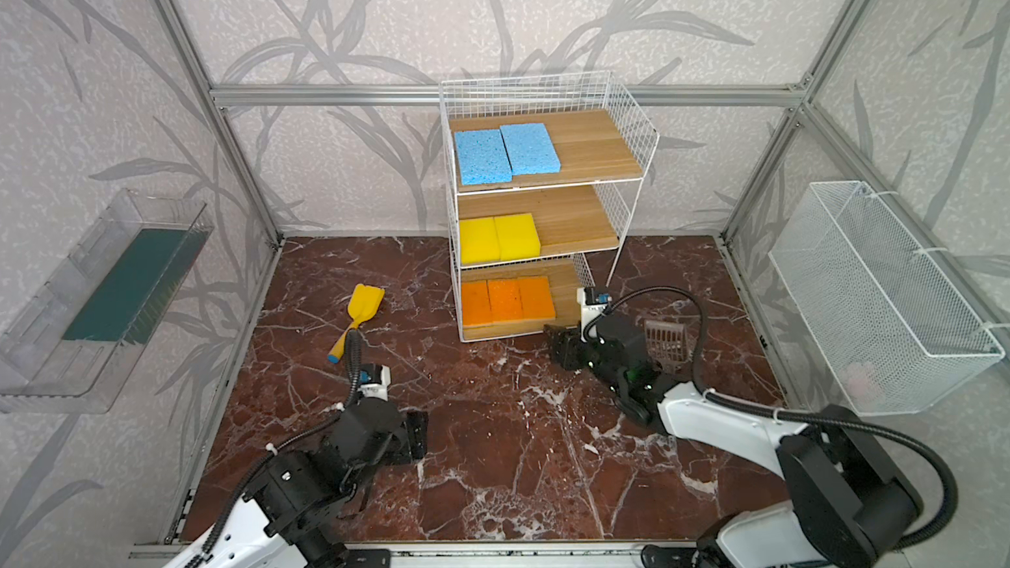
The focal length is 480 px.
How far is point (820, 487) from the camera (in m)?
0.44
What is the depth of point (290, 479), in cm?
52.3
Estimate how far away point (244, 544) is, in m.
0.48
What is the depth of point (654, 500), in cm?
83.0
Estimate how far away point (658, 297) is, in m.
1.11
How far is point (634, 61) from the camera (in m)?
0.94
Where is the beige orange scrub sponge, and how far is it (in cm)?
(483, 301), 106.8 cm
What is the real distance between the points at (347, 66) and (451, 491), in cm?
82.5
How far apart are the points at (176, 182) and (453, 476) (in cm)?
75.0
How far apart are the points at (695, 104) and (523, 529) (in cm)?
89.2
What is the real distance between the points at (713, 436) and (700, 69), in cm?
73.1
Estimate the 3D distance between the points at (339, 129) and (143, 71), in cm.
35.3
